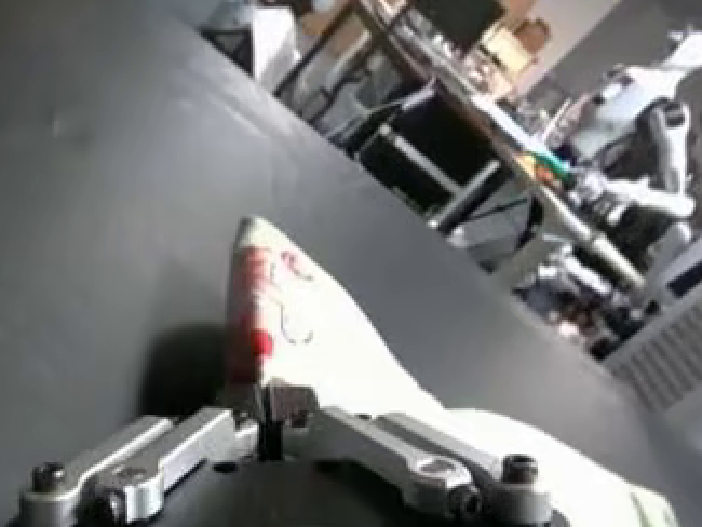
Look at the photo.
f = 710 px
(1) So how far away from us is pixel [305, 217] in this picture, in centimetres? Leave out the unit.
Solution: 45.1
(2) I need to know which is nearer the camera, pixel [430, 301] or pixel [474, 122].
Solution: pixel [430, 301]
(3) Would you say pixel [22, 154] or pixel [577, 383] is farther from the camera?
Solution: pixel [577, 383]
(4) Which is closer to the camera if you compare pixel [433, 346] and pixel [560, 150]?
Solution: pixel [433, 346]
